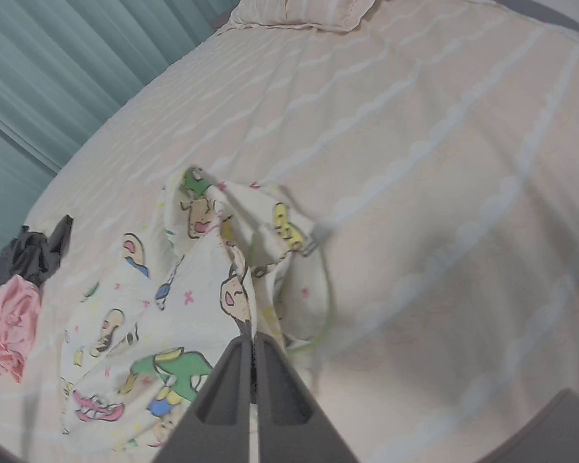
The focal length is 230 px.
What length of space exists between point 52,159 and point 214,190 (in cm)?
169.3

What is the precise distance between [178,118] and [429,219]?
0.453 metres

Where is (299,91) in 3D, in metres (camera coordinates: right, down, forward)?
(0.019, -0.185, 0.273)

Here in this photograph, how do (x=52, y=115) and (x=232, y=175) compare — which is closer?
(x=232, y=175)

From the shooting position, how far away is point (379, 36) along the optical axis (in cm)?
28.4

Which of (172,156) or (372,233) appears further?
(172,156)

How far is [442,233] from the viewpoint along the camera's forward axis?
0.472 ft

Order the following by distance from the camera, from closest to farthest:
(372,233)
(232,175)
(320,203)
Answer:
(372,233), (320,203), (232,175)

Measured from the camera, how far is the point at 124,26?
73.1 cm

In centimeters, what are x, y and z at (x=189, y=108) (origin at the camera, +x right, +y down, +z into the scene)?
(-19.6, -25.3, 39.2)

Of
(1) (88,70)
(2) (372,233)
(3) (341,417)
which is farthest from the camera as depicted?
(1) (88,70)

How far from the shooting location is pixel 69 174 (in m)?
0.673

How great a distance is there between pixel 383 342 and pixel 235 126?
295 millimetres

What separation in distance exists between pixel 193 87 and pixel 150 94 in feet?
1.252

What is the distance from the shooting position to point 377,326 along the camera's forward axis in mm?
133

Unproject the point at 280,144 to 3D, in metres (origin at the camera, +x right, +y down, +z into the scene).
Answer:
(-0.008, -0.094, 0.236)

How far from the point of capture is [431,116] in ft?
0.616

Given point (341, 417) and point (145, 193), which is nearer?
point (341, 417)

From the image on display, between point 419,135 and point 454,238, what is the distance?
0.327 feet

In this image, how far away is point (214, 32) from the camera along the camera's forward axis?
106.5 centimetres

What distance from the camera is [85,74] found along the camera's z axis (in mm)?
766

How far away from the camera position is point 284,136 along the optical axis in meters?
0.240

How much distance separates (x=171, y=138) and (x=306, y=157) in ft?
0.917
